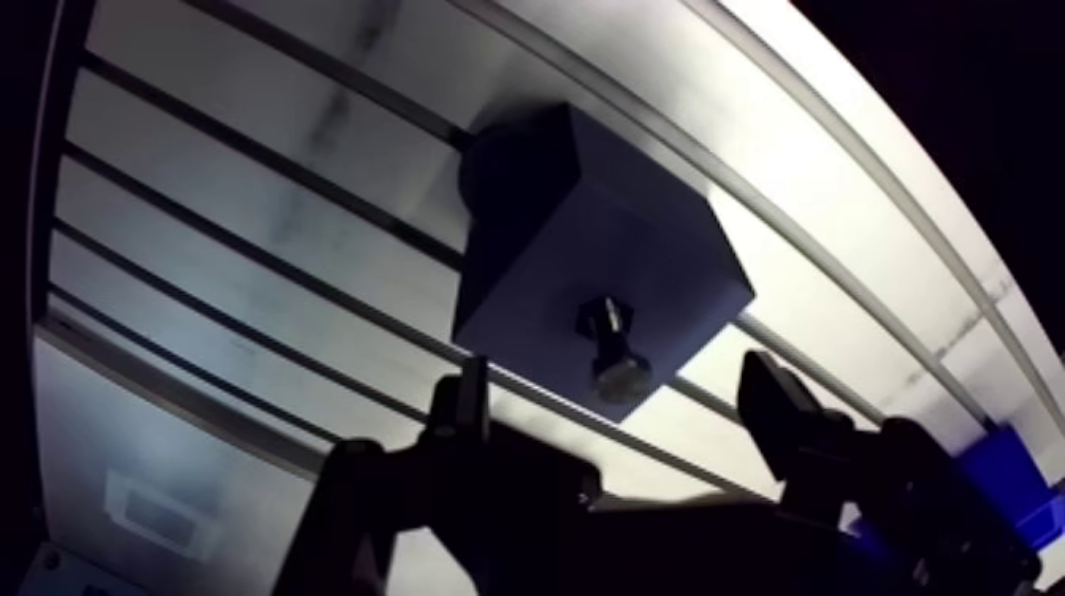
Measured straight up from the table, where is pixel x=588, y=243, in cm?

Measured up from the table, pixel x=588, y=243 is at 7.0 cm.

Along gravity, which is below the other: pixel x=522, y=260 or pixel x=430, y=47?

Of pixel x=522, y=260 and pixel x=430, y=47, pixel x=430, y=47 is lower.

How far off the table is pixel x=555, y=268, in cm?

Pixel x=555, y=268 is 7.0 cm above the table.

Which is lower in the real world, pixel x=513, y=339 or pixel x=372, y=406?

The one that's lower is pixel x=372, y=406.

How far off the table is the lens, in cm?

The camera is 22.7 cm above the table.

